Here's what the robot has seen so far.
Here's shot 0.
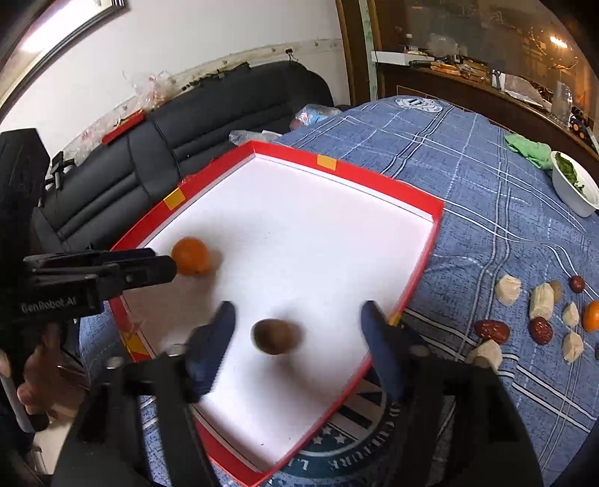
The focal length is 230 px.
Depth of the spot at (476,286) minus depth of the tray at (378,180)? -2.6 in
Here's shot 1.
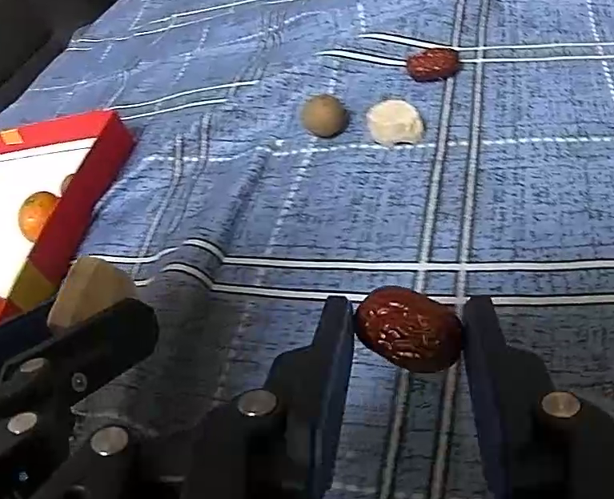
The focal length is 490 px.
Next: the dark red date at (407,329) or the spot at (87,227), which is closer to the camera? the dark red date at (407,329)
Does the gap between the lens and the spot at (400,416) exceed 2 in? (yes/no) yes
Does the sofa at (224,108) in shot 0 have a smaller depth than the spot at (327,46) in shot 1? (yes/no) no
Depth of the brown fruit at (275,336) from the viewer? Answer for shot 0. 5.1 in
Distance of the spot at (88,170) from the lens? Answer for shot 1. 10.5 in
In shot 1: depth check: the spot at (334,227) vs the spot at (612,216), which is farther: the spot at (334,227)
